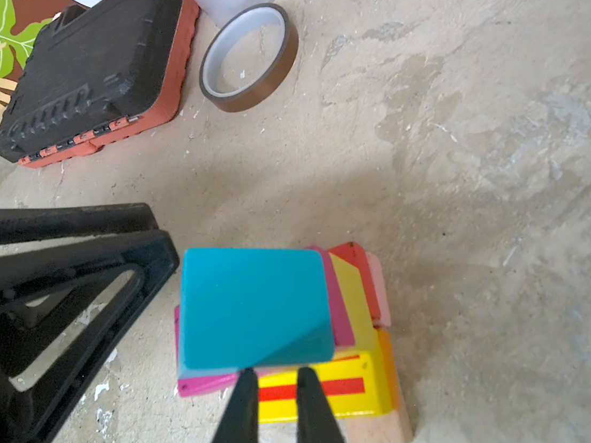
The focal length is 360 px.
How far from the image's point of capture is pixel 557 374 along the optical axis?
152mm

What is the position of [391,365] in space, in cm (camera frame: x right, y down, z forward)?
(4.0, 5.6, 16.4)

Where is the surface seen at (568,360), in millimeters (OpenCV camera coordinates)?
(104, 49, 152)

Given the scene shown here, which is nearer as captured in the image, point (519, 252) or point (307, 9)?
point (519, 252)

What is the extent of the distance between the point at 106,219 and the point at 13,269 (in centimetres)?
4.6

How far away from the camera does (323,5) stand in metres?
0.279

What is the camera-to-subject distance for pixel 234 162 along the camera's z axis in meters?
0.272

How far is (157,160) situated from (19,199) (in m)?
0.261

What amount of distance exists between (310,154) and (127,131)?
202 mm

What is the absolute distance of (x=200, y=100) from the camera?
0.319 metres

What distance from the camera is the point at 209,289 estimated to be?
98 mm

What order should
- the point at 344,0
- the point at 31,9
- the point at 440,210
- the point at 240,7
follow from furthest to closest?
1. the point at 31,9
2. the point at 240,7
3. the point at 344,0
4. the point at 440,210

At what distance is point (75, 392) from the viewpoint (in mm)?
114

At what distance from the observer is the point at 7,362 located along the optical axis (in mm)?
138

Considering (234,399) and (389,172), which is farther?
(389,172)

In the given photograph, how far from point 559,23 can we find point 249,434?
22.8cm

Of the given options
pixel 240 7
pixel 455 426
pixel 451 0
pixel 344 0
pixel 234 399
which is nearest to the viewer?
pixel 234 399

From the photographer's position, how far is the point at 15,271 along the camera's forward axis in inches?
3.69

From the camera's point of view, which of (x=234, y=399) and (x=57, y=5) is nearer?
(x=234, y=399)

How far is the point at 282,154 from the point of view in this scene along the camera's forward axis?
252 millimetres

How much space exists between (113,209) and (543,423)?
181 millimetres

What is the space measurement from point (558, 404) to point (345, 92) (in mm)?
184

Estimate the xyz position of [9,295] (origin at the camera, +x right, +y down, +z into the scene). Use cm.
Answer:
(-7.7, 1.8, 9.4)
